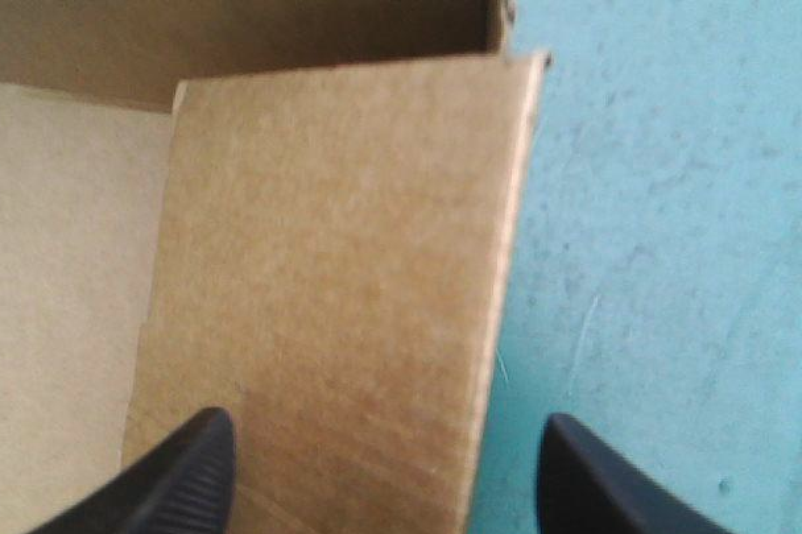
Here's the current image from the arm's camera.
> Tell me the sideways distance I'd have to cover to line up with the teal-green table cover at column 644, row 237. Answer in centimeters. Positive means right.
8.3
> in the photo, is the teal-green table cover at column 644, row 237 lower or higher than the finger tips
higher
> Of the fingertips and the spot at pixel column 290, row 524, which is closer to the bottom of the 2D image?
the spot at pixel column 290, row 524
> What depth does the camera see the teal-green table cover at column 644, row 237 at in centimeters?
20.7
